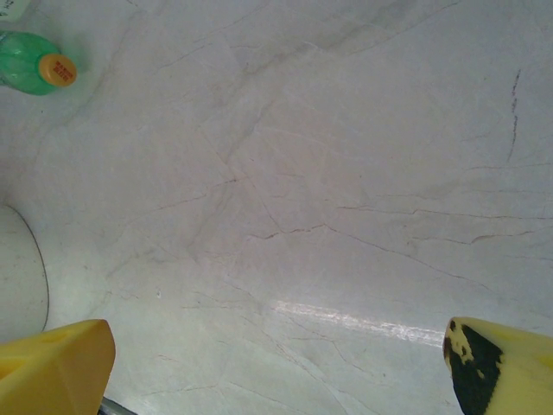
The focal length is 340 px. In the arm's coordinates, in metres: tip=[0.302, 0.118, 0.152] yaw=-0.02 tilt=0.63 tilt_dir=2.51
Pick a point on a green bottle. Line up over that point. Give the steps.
Green bottle: pixel (33, 67)
Spot straight below the gripper: (392, 241)
Error right in the picture ≈ -0.341 m
Error up in the picture ≈ 0.153 m
Picture right, in the arm's axes = (cos(yaw), sin(yaw)) = (cos(-0.02), sin(-0.02)) = (1.000, -0.020)
Picture up, in the arm's axes = (-sin(yaw), cos(yaw)) = (0.020, 1.000)
Move = error right × picture right + error up × picture up = -0.341 × (1.000, -0.020) + 0.153 × (0.020, 1.000) = (-0.338, 0.160) m
Target = tip + move = (0.302, 0.118) + (-0.338, 0.160) = (-0.036, 0.278) m
Length of the move = √((-0.338)² + 0.160²) = 0.374 m
Lined up before the move (within 0.02 m)? 0.374 ≥ 0.02, so no
